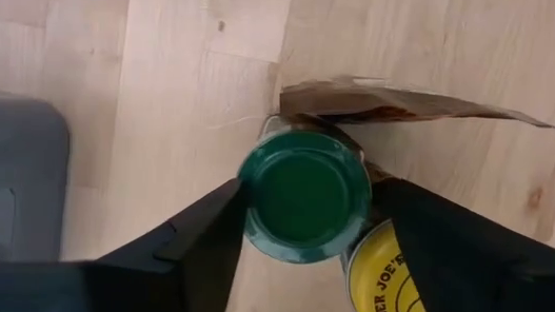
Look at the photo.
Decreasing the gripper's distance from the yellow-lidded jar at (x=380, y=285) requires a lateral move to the right.
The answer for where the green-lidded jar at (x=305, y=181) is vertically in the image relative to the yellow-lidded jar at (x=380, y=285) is up.
